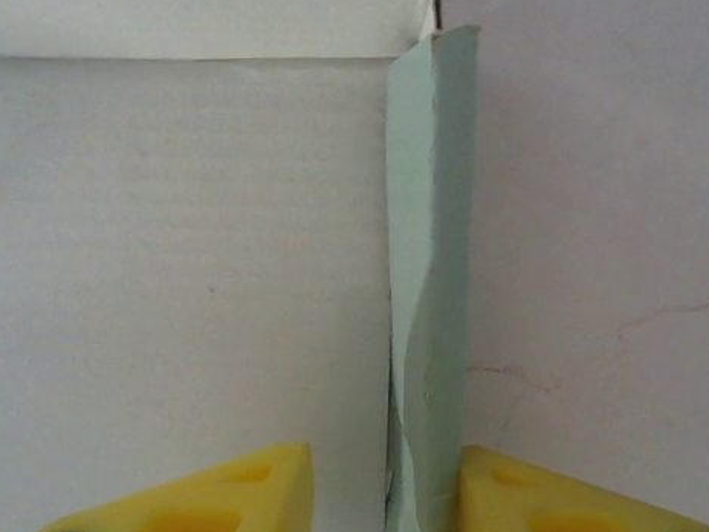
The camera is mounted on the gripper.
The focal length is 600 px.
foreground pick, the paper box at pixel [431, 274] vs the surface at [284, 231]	the paper box at pixel [431, 274]
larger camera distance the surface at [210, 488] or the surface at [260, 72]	the surface at [260, 72]
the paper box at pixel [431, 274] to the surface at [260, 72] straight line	5.1 centimetres
